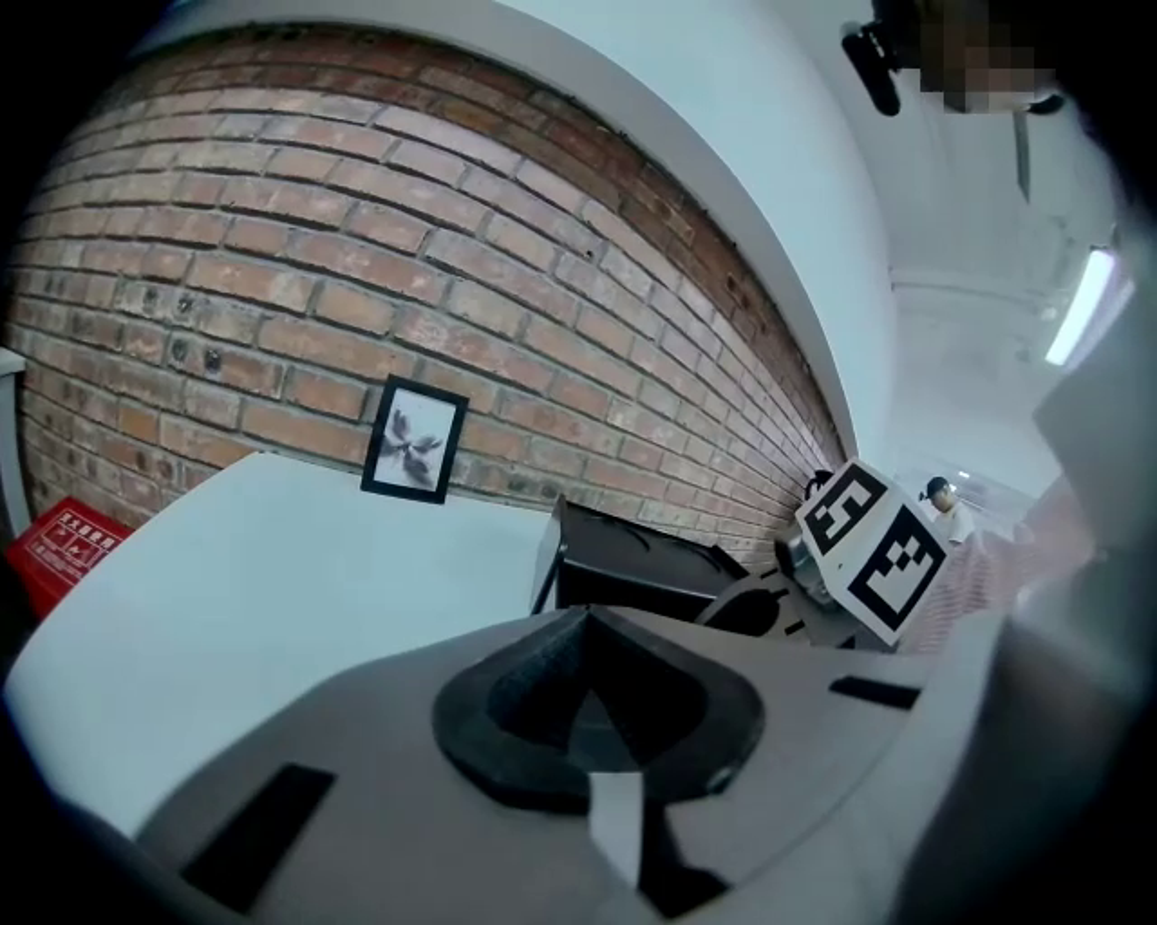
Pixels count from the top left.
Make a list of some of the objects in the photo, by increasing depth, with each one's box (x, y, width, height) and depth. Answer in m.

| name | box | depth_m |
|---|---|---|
| black box | [531, 497, 217, 124] | 0.219 |
| black picture frame | [360, 376, 108, 128] | 0.300 |

